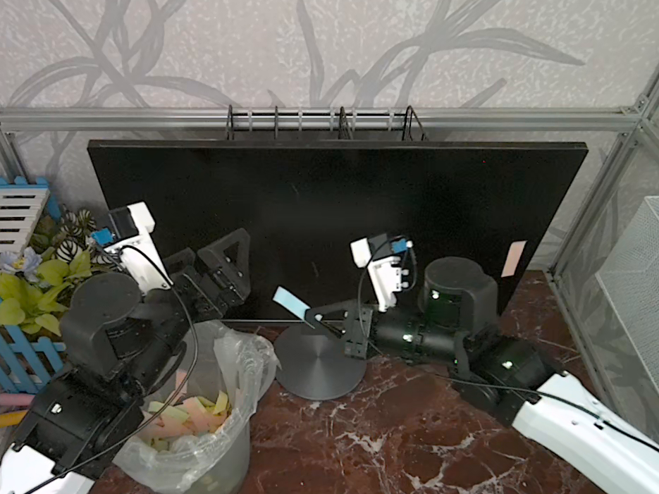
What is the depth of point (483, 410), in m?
0.528
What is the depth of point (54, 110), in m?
0.960
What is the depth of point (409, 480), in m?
0.910
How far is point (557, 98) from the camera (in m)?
0.959
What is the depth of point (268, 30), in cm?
86.6
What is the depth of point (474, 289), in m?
0.511
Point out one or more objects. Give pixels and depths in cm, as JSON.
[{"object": "black wire rack behind monitor", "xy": [237, 120], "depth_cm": 95.8}, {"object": "blue white picket planter", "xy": [9, 219], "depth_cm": 95.7}]
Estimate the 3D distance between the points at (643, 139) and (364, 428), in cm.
74.2
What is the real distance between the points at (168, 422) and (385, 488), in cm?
39.5
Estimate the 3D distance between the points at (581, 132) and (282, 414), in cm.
79.9
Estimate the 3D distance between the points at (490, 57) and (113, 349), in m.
0.835
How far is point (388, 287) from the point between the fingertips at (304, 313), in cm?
11.3
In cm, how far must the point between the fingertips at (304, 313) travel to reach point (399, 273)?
13.0
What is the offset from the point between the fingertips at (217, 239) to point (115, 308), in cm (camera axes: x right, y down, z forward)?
-5.8, 8.2, -18.1
